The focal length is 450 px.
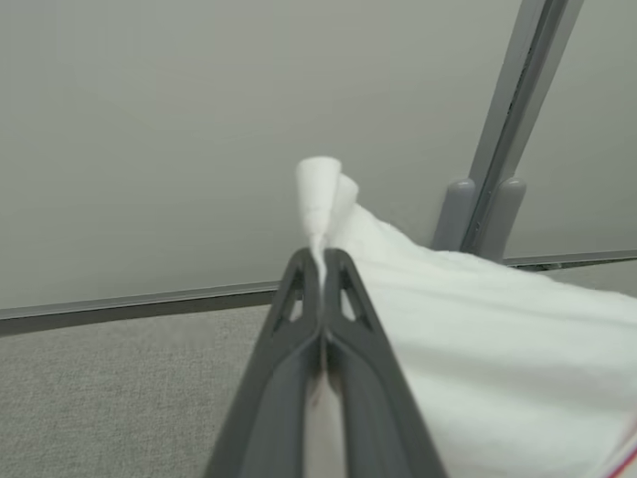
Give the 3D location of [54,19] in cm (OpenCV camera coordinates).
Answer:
(-21.7, -18.1, 36.3)

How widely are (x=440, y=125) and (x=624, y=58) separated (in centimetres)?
21.4

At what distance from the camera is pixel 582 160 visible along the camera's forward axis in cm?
56.0

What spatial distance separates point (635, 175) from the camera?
59.2 cm

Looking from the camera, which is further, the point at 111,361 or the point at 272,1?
the point at 272,1

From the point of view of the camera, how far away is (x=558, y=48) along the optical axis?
0.450 meters

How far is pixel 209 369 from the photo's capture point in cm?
24.1

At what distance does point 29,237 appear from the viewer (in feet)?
1.666

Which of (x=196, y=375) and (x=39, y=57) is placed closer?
(x=196, y=375)

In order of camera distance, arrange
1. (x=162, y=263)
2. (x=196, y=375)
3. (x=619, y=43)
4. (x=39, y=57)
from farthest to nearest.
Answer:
(x=162, y=263) > (x=619, y=43) > (x=39, y=57) > (x=196, y=375)

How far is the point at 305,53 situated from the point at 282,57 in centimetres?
2.2

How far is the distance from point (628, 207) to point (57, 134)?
2.428 ft

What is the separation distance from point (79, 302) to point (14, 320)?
93 mm

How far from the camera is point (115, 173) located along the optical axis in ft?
1.542

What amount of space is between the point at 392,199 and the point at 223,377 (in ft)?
1.225

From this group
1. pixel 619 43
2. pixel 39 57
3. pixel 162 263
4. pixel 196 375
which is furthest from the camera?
pixel 162 263

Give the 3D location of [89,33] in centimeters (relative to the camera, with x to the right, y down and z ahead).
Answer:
(-19.4, -17.4, 37.5)

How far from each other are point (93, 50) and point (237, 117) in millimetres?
137

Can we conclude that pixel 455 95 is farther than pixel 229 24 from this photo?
Yes

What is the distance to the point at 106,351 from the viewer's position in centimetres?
25.4

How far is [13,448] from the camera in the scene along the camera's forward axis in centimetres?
20.8

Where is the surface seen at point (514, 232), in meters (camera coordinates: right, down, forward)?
(0.287, -0.009, 0.639)

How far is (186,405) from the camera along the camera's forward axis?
0.223 meters
